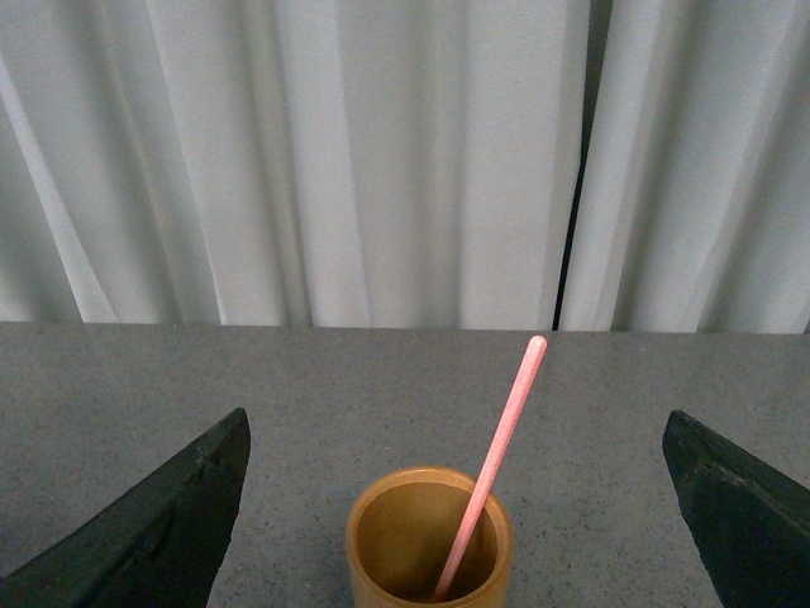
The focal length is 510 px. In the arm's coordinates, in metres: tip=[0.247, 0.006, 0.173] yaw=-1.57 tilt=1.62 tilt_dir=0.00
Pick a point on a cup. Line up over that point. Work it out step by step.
Cup: pixel (406, 518)
Going straight down, the gripper lands: below the image
Gap right in the image ~ -0.012 m
Gap up in the image ~ 0.127 m
Image right, in the arm's axes = (cos(yaw), sin(yaw)) = (cos(-1.57), sin(-1.57)) = (0.001, -1.000)
Image up, in the arm's axes = (-sin(yaw), cos(yaw)) = (1.000, 0.001)
Move = gap right * image right + gap up * image up = -0.012 * (0.001, -1.000) + 0.127 * (1.000, 0.001) = (0.127, 0.012) m
Target = tip + move = (0.247, 0.006) + (0.127, 0.012) = (0.374, 0.018) m
Length of the move = sqrt(0.127**2 + 0.012**2) = 0.128 m
Lined up already (within 0.02 m)? 0.128 >= 0.02, so no
